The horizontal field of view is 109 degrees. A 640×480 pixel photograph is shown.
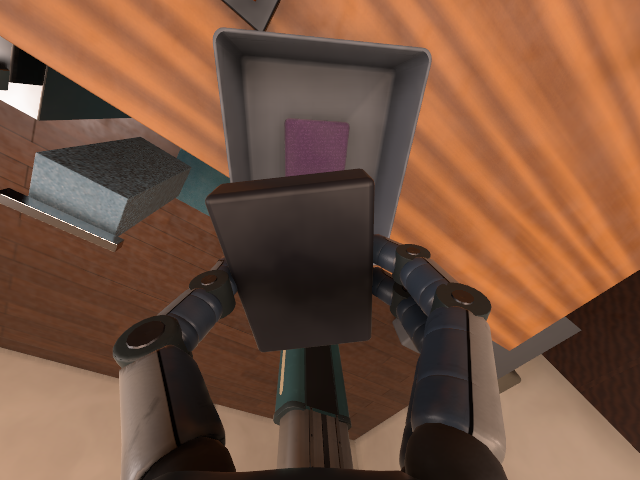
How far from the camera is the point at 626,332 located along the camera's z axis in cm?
125.3

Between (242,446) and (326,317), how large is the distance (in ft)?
9.149

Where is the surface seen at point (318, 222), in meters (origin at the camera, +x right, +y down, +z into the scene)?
(-0.001, -0.007, 0.090)

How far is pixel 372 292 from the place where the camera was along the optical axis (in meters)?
0.115

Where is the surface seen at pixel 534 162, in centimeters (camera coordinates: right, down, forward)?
(30.9, -11.2, 33.1)

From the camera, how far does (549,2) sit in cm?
24.6

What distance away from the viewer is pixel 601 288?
0.467 meters

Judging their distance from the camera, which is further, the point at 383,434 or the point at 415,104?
the point at 383,434

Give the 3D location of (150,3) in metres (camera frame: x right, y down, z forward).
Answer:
(-0.167, -0.233, 0.227)

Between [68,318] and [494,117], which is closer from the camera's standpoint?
[494,117]

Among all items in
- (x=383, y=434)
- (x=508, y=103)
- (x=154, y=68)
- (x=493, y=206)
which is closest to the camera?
(x=154, y=68)

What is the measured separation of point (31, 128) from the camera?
1.034 metres

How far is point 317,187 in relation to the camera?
0.274ft

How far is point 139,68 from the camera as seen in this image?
0.250m

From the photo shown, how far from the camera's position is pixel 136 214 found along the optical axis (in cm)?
70.6

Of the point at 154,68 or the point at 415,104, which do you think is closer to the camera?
the point at 415,104

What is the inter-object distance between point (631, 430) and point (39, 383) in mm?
3550

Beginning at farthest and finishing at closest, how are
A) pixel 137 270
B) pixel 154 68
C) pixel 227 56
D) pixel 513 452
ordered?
1. pixel 513 452
2. pixel 137 270
3. pixel 154 68
4. pixel 227 56

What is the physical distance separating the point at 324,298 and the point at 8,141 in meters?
1.778

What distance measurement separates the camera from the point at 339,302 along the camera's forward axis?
11.2cm

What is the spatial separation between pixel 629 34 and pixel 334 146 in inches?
14.17

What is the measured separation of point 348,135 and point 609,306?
2.045 m

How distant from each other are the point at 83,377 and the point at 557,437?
3482 millimetres
